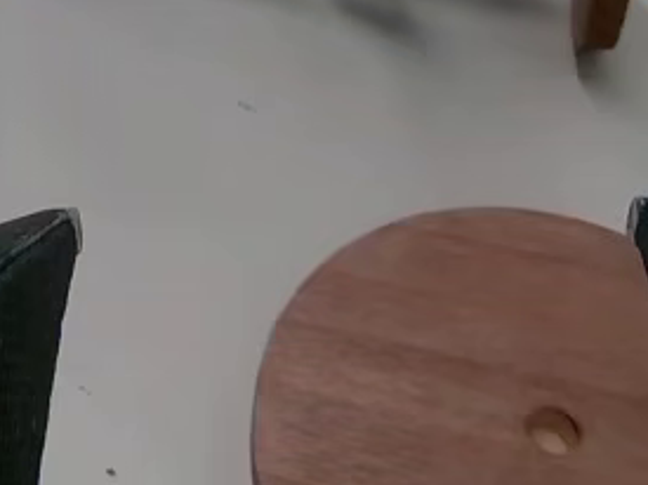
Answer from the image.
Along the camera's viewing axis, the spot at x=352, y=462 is twenty-two centimetres out.
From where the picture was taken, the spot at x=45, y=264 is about nine centimetres away.
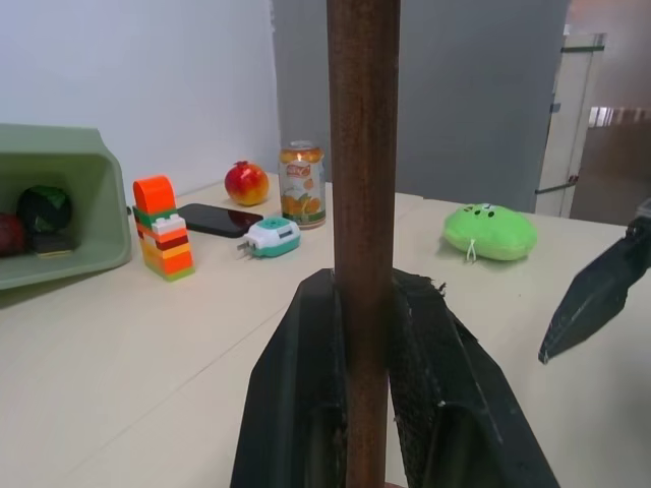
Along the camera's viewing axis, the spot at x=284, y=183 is fifty-four centimetres out.
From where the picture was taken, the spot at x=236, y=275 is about forty-five centimetres away.
